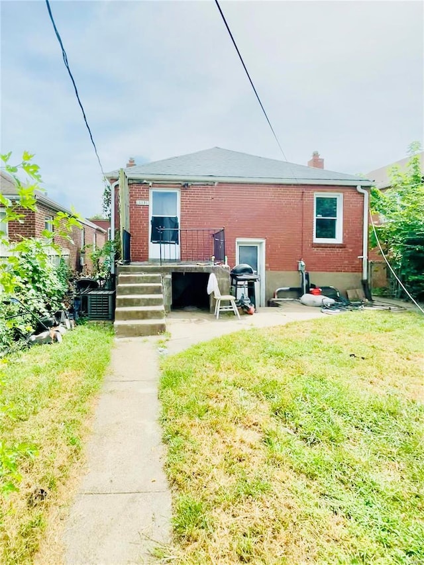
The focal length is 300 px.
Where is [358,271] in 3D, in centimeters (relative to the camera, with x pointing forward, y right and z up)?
(1065, 527, 41)

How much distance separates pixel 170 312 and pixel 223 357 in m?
4.10

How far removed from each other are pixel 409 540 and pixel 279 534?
0.63m

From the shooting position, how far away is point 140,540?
1504 mm

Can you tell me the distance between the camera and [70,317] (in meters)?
6.66

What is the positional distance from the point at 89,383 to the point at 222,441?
181 cm

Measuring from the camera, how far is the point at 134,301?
6.32 m

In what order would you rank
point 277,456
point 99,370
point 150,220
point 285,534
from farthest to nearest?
point 150,220, point 99,370, point 277,456, point 285,534

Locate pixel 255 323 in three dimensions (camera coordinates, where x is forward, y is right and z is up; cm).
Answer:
(662, 97, -92)

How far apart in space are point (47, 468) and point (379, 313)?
7.65m

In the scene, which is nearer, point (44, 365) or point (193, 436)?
point (193, 436)

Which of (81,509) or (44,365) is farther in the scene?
(44,365)

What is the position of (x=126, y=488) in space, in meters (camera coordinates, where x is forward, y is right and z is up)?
(1.87, -0.54, -1.30)

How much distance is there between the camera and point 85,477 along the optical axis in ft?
6.44

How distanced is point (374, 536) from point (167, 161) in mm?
11292

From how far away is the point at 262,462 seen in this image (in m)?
2.01

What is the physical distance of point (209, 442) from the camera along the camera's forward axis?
224cm

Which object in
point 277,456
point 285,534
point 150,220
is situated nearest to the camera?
point 285,534

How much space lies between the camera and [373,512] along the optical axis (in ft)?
5.29

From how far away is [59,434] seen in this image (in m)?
2.34

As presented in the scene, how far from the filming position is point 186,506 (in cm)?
167

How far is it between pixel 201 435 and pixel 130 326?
3.62m

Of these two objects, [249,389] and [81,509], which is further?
[249,389]
